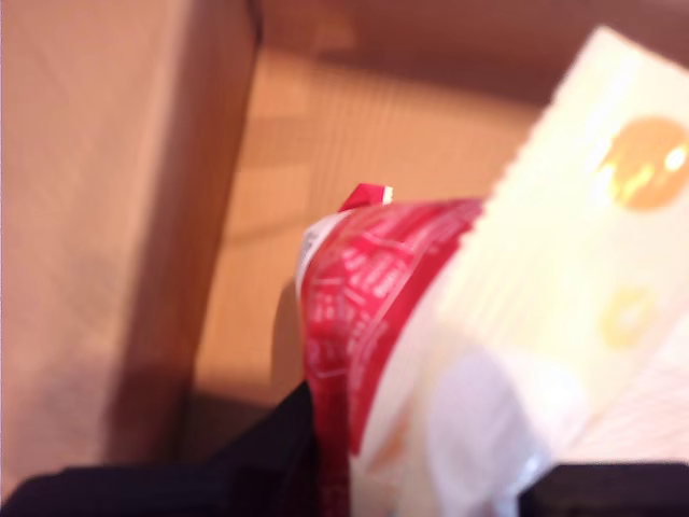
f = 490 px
What's the spatial distance between point (265, 273) and the box floor at (280, 215)? Give it in metres.

0.023 meters

please estimate depth for the box floor at (280, 215)
Give it in metres.

0.191 meters

whats closer to the camera point (333, 106) or the bag at (377, 312)

the bag at (377, 312)

